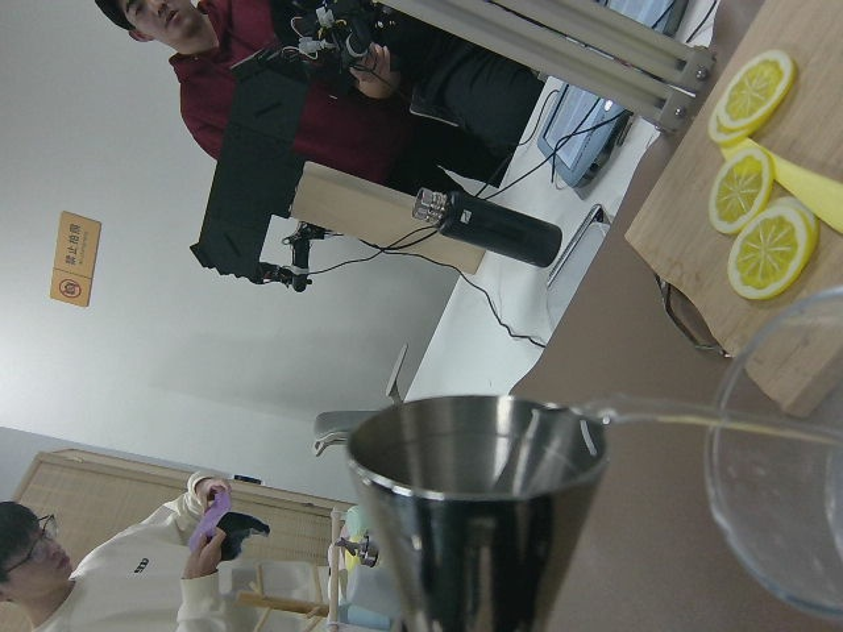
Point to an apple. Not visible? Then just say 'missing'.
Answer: missing
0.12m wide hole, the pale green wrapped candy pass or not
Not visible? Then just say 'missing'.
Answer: missing
